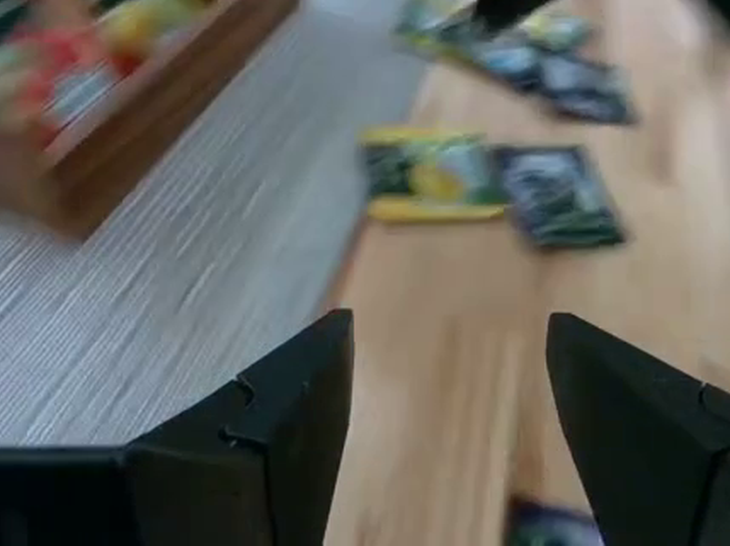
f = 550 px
Are my fingertips within 0.1 m of the loose sachets at (426, 172)? Reply YES or NO. Answer: NO
